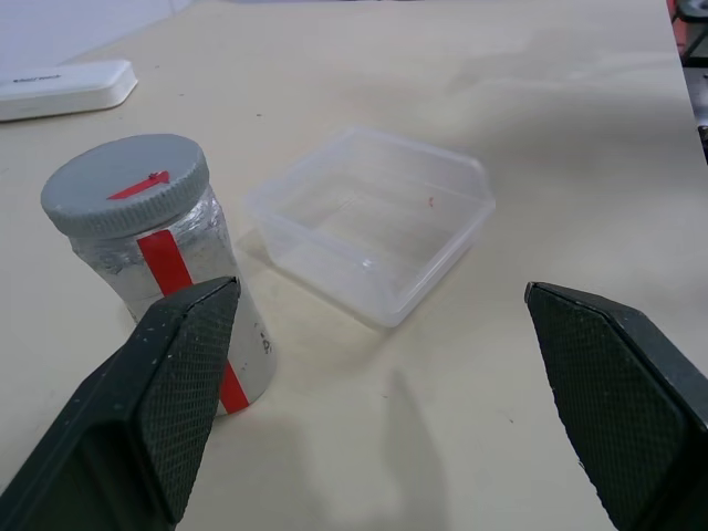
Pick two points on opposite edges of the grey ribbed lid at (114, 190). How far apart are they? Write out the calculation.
Actual span ~ 4.9 cm
Opposite edges: (46, 213), (205, 160)
Span in the image = sqrt((205 - 46)**2 + (213 - 160)**2) = 168 px
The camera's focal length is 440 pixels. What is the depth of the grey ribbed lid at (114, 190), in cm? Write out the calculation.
Distance = focal length * actual span / span in the image = 440 * 4.9 / 168 = 12.8 cm
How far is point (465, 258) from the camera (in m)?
0.260
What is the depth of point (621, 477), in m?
0.068
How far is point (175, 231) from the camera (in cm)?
13.7
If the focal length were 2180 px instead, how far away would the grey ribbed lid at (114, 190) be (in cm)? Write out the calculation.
Distance = focal length * actual span / span in the image = 2180 * 4.9 / 168 = 63.6 cm
